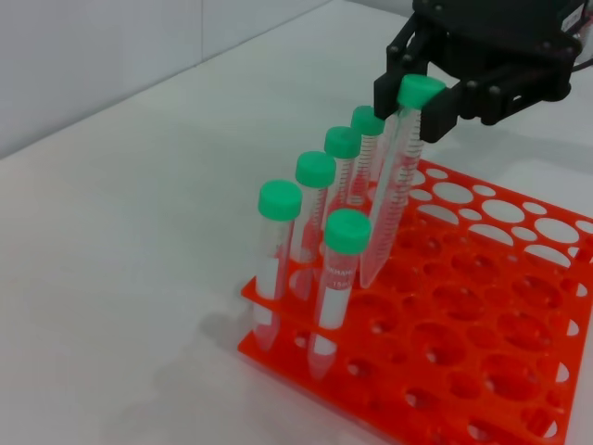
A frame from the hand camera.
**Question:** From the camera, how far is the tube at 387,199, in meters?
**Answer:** about 0.309 m

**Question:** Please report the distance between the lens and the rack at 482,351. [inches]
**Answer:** about 11.4 in

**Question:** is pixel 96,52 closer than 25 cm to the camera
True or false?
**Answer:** false

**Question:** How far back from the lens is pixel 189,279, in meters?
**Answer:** about 0.380 m

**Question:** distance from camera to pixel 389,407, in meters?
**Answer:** about 0.308 m

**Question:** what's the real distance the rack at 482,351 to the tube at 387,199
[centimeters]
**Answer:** about 9.2 cm

